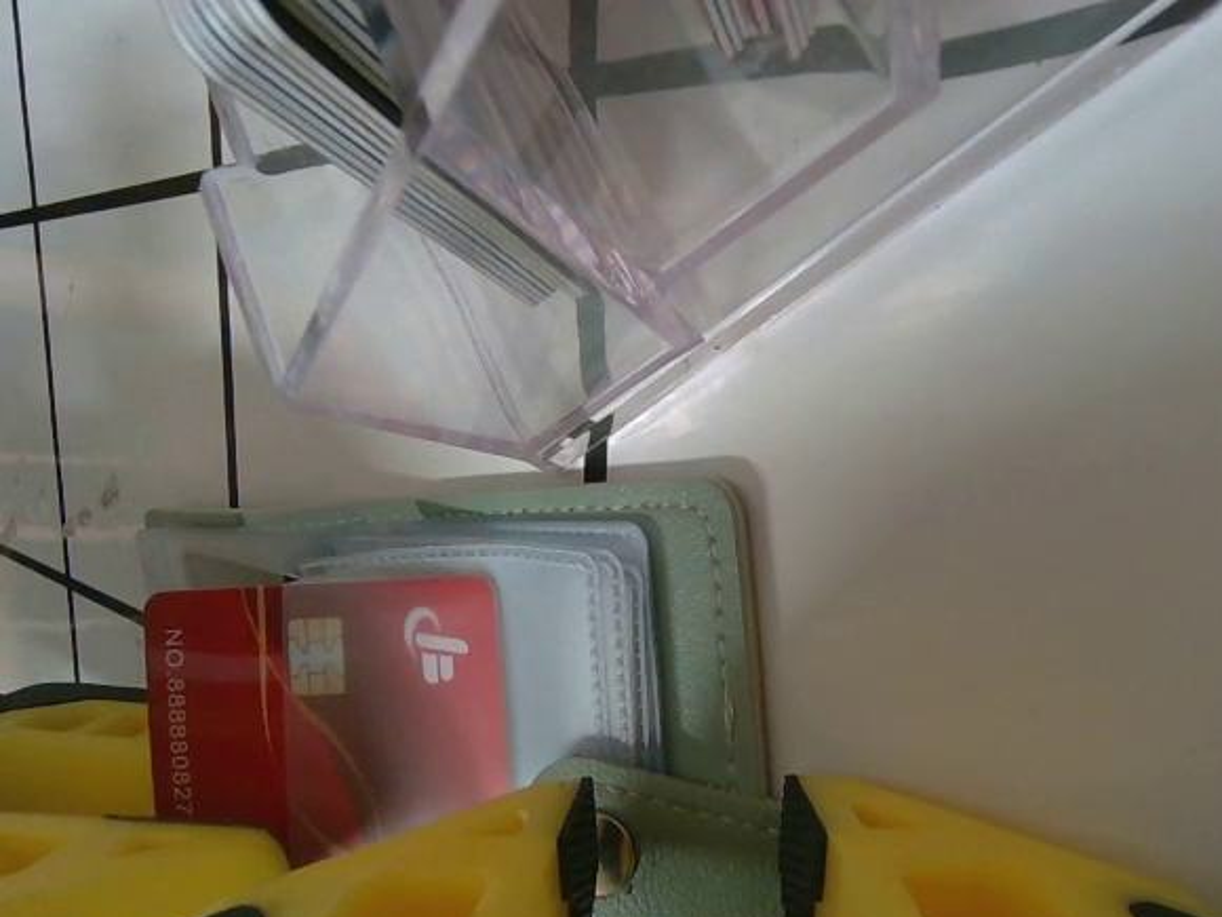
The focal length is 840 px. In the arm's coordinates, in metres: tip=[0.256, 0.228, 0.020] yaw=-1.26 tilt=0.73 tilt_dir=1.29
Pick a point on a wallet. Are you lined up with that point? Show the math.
Wallet: pixel (698, 570)
Where the gripper would land if lowered vertically: (709, 811)
Error right in the picture ≈ -0.004 m
Error up in the picture ≈ 0.027 m
Picture right, in the arm's axes = (cos(yaw), sin(yaw)) = (cos(-1.26), sin(-1.26)) = (0.306, -0.952)
Picture up, in the arm's axes = (-sin(yaw), cos(yaw)) = (0.952, 0.306)
Move = error right × picture right + error up × picture up = -0.004 × (0.306, -0.952) + 0.027 × (0.952, 0.306) = (0.024, 0.012) m
Goal = tip + move = (0.256, 0.228) + (0.024, 0.012) = (0.280, 0.240) m
Length of the move = √(0.024² + 0.012²) = 0.027 m
Lined up (within 0.02 m)? 0.027 ≥ 0.02, so no
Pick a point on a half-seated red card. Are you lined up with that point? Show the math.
Half-seated red card: pixel (359, 698)
Where the gripper would land if lowered vertically: (709, 811)
Error right in the picture ≈ -0.055 m
Error up in the picture ≈ 0.006 m
Picture right, in the arm's axes = (cos(yaw), sin(yaw)) = (cos(-1.26), sin(-1.26)) = (0.306, -0.952)
Picture up, in the arm's axes = (-sin(yaw), cos(yaw)) = (0.952, 0.306)
Move = error right × picture right + error up × picture up = -0.055 × (0.306, -0.952) + 0.006 × (0.952, 0.306) = (-0.011, 0.054) m
Goal = tip + move = (0.256, 0.228) + (-0.011, 0.054) = (0.245, 0.282) m
Length of the move = √((-0.011)² + 0.054²) = 0.055 m
Lined up (within 0.02 m)? 0.055 ≥ 0.02, so no
